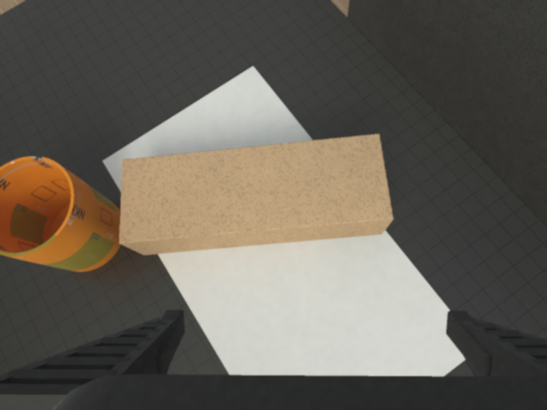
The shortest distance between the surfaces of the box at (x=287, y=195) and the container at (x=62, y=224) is 0.022 m.
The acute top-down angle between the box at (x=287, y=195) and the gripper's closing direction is 4°.
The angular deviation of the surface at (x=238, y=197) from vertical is 90°.
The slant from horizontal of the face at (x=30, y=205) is 89°.
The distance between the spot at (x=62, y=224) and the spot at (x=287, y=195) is 0.193 m.
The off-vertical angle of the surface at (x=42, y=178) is 1°.
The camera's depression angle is 72°.
